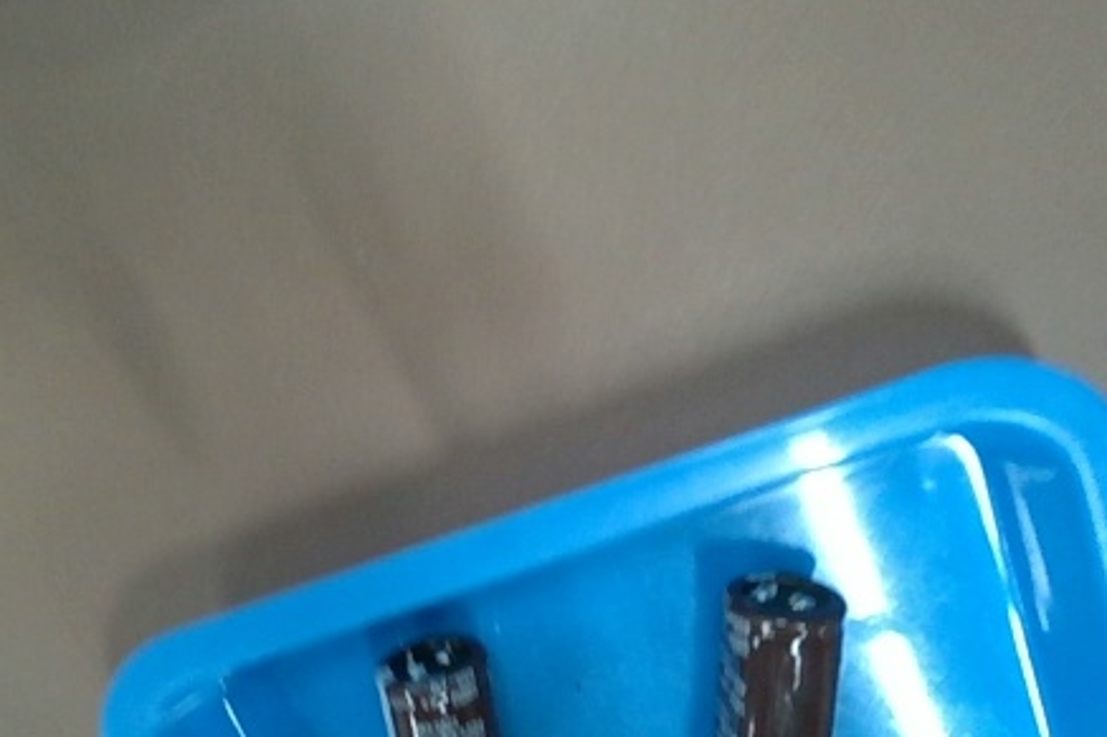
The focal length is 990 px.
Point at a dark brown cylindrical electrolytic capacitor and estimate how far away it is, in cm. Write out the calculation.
Position in the image: (784, 619)
Edges: (721, 698), (832, 710)
Apparent size = √((832 − 721)² + (710 − 698)²) = 112 px
Real size ≈ 2.7 cm
Distance = focal length × real size / apparent size = 990 × 2.7 / 112 = 23.9 cm
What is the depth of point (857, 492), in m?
0.249
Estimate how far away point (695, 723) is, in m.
0.274
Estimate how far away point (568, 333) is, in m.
0.245
